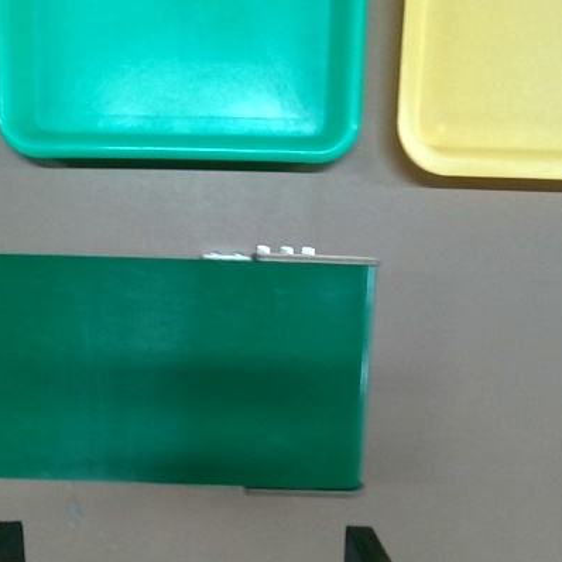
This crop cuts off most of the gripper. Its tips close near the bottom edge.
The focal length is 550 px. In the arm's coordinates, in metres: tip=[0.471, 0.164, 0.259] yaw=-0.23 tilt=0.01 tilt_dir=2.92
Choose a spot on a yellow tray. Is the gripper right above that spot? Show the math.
Yellow tray: pixel (538, 99)
Going straight down, the gripper lands at: (208, 398)
Error right in the picture ≈ 0.242 m
Error up in the picture ≈ 0.204 m
Picture right, in the arm's axes = (cos(yaw), sin(yaw)) = (cos(-0.23), sin(-0.23)) = (0.974, -0.228)
Picture up, in the arm's axes = (-sin(yaw), cos(yaw)) = (0.228, 0.974)
Move = error right · picture right + error up · picture up = 0.242 · (0.974, -0.228) + 0.204 · (0.228, 0.974) = (0.282, 0.144) m
New position = tip + move = (0.471, 0.164) + (0.282, 0.144) = (0.753, 0.308) m
Distance to move = √(0.282² + 0.144²) = 0.317 m
Lined up (within 0.02 m)? 0.317 ≥ 0.02, so no
